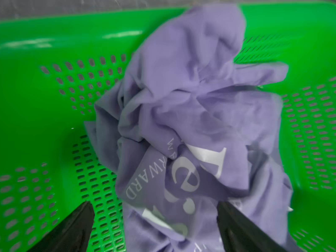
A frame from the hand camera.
Tool frame: the purple shirt at pixel 194,109's up/down offset from the tool axis in centimeters? Return JSON. Count up as positive.
Answer:
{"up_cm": 4.2}
Robot self-check: advance 5 cm in gripper direction; still short of the green basket at pixel 19,109? Return JSON.
Answer:
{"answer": false}
Would you say the purple shirt at pixel 194,109 is left or right of the gripper? Return JSON.
Answer:
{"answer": "right"}
